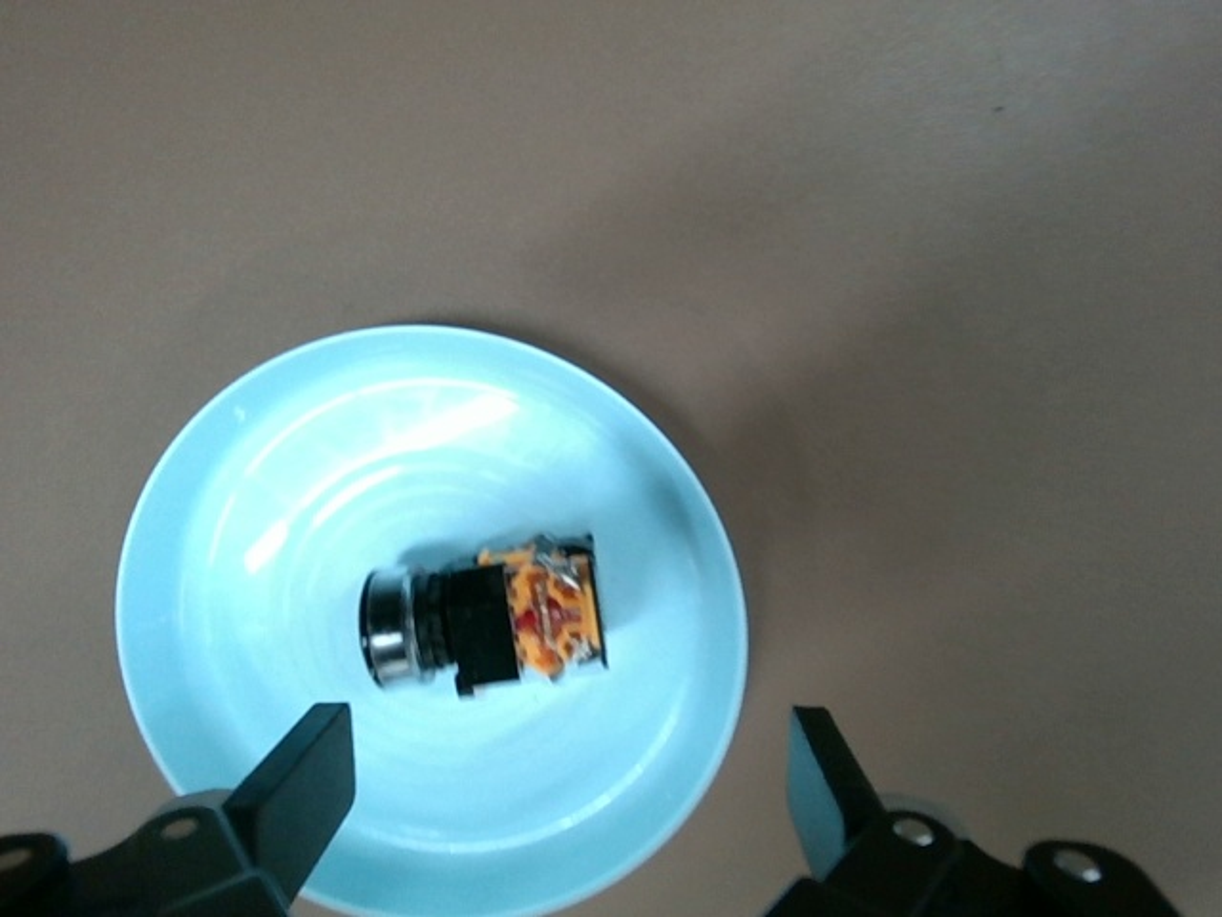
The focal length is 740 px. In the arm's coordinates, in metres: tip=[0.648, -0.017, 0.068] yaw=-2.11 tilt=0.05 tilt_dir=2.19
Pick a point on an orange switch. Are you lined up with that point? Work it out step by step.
Orange switch: pixel (497, 618)
Where the gripper would land: (582, 670)
Offset right in the image ~ -0.022 m
Offset up in the image ~ 0.016 m
Image right, in the arm's axes = (cos(yaw), sin(yaw)) = (cos(-2.11), sin(-2.11)) = (-0.513, -0.858)
Image up, in the arm's axes = (-sin(yaw), cos(yaw)) = (0.858, -0.513)
Move = offset right * image right + offset up * image up = -0.022 * (-0.513, -0.858) + 0.016 * (0.858, -0.513) = (0.025, 0.011) m
Target = tip + move = (0.648, -0.017) + (0.025, 0.011) = (0.673, -0.006) m
Length of the move = sqrt(0.025**2 + 0.011**2) = 0.027 m
Lined up (within 0.02 m)? 0.027 >= 0.02, so no
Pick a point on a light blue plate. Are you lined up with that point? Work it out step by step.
Light blue plate: pixel (210, 497)
Where the gripper would land: (582, 670)
Offset right in the image ~ -0.109 m
Offset up in the image ~ 0.048 m
Image right, in the arm's axes = (cos(yaw), sin(yaw)) = (cos(-2.11), sin(-2.11)) = (-0.513, -0.858)
Image up, in the arm's axes = (-sin(yaw), cos(yaw)) = (0.858, -0.513)
Move = offset right * image right + offset up * image up = -0.109 * (-0.513, -0.858) + 0.048 * (0.858, -0.513) = (0.097, 0.069) m
Target = tip + move = (0.648, -0.017) + (0.097, 0.069) = (0.745, 0.052) m
Length of the move = sqrt(0.097**2 + 0.069**2) = 0.119 m
Lined up (within 0.02 m)? 0.119 >= 0.02, so no
